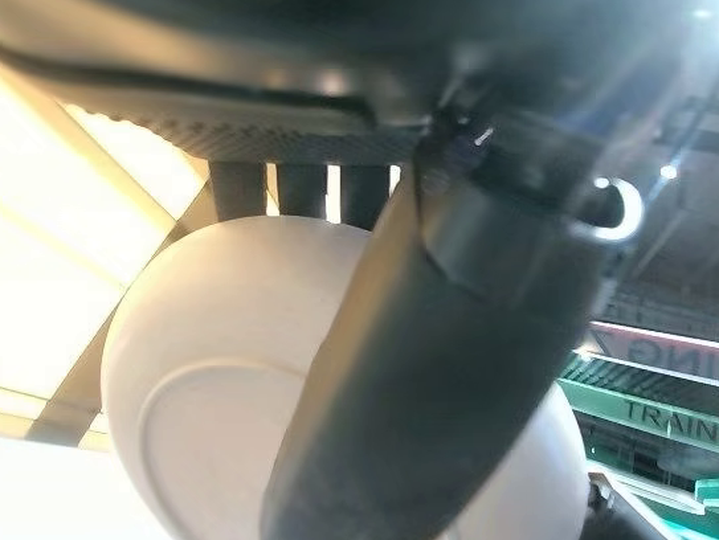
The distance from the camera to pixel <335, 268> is 10 centimeters.
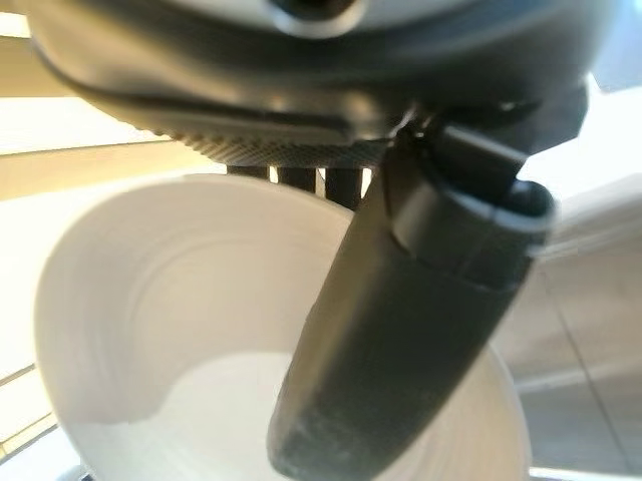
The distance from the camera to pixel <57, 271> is 11 centimeters.
